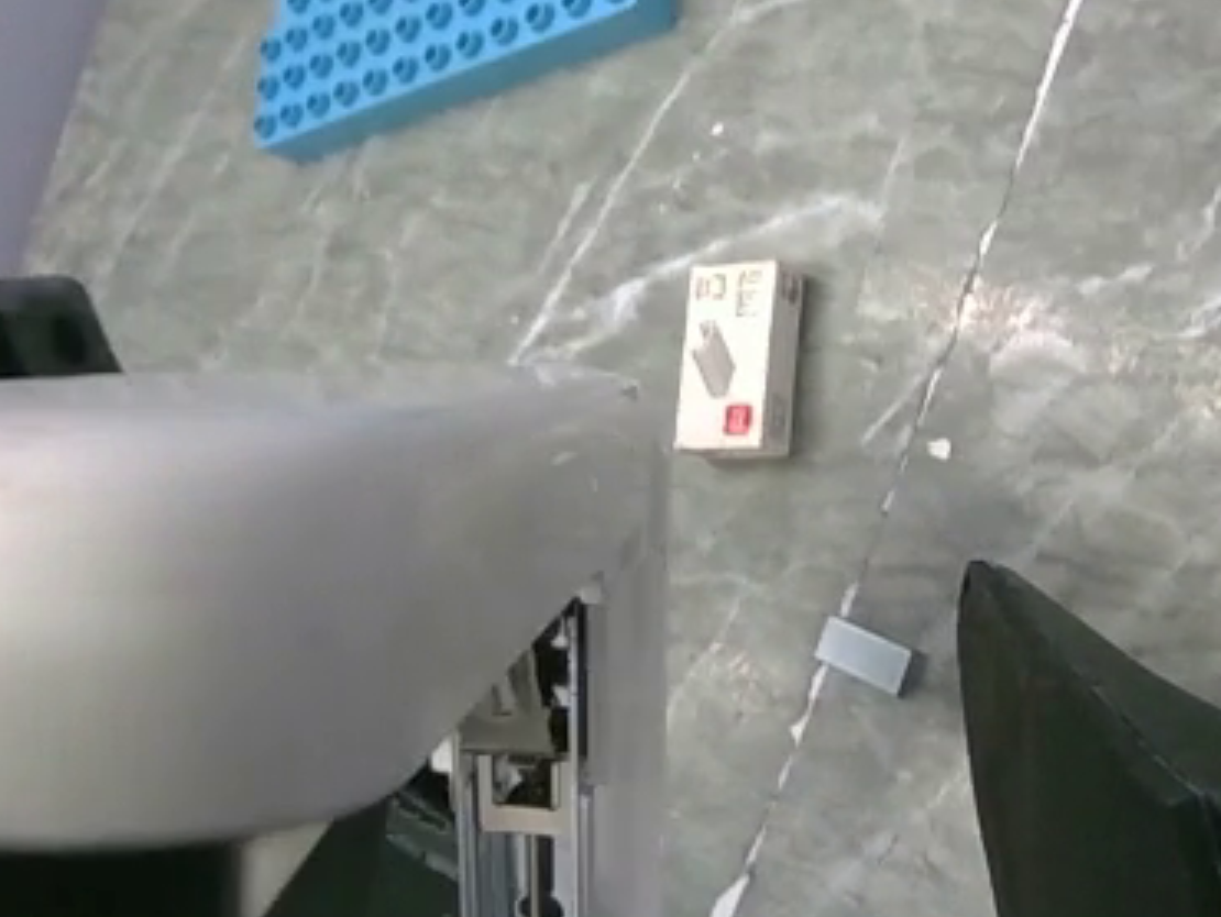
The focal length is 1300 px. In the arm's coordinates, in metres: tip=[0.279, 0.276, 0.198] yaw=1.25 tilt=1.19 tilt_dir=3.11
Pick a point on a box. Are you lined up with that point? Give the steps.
Box: at (744, 308)
Where the gripper would land, going straight down: (680, 592)
Gap right in the picture ≈ -0.109 m (as if seen from straight overhead; perspective puts the point's pixel right of the landing spot)
Gap up in the picture ≈ 0.099 m
Picture right, in the arm's axes = (cos(yaw), sin(yaw)) = (cos(1.25), sin(1.25)) = (0.315, 0.949)
Picture up, in the arm's axes = (-sin(yaw), cos(yaw)) = (-0.949, 0.315)
Move = gap right * picture right + gap up * picture up = -0.109 * (0.315, 0.949) + 0.099 * (-0.949, 0.315) = (-0.128, -0.072) m
Target = tip + move = (0.279, 0.276) + (-0.128, -0.072) = (0.151, 0.204) m
Length of the move = sqrt((-0.128)^2 + (-0.072)^2) = 0.147 m
Lined up (within 0.02 m)? 0.147 >= 0.02, so no
